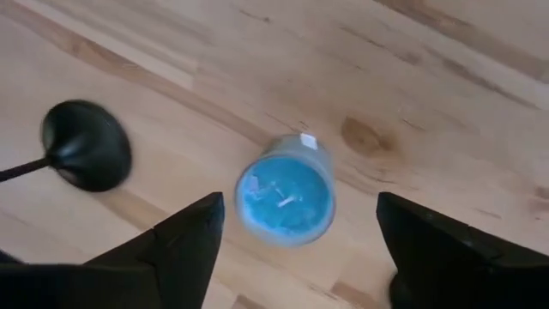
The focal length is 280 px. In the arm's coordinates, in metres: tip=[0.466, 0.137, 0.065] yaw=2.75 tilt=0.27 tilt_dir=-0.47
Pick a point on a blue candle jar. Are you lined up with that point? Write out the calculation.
Blue candle jar: pixel (285, 197)
Going straight down, the gripper lands at: (318, 171)
Offset right in the image ≈ -0.016 m
Offset up in the image ≈ -0.015 m
Image right, in the arm's axes = (cos(yaw), sin(yaw)) = (cos(2.75), sin(2.75)) = (-0.924, 0.382)
Image up, in the arm's axes = (-sin(yaw), cos(yaw)) = (-0.382, -0.924)
Move = offset right × image right + offset up × image up = -0.016 × (-0.924, 0.382) + (-0.015) × (-0.382, -0.924) = (0.021, 0.008) m
Target = tip + move = (0.466, 0.137) + (0.021, 0.008) = (0.487, 0.145) m
Distance to move = √(0.021² + 0.008²) = 0.022 m
Lined up (within 0.02 m)? 0.022 ≥ 0.02, so no
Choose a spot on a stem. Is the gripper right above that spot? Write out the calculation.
Stem: pixel (12, 172)
Going straight down, the gripper lands at: (318, 171)
Offset right in the image ≈ -0.180 m
Offset up in the image ≈ -0.010 m
Image right, in the arm's axes = (cos(yaw), sin(yaw)) = (cos(2.75), sin(2.75)) = (-0.924, 0.382)
Image up, in the arm's axes = (-sin(yaw), cos(yaw)) = (-0.382, -0.924)
Move = offset right × image right + offset up × image up = -0.180 × (-0.924, 0.382) + (-0.010) × (-0.382, -0.924) = (0.170, -0.060) m
Target = tip + move = (0.466, 0.137) + (0.170, -0.060) = (0.636, 0.077) m
Distance to move = √(0.170² + (-0.060)²) = 0.180 m
Lined up (within 0.02 m)? 0.180 ≥ 0.02, so no
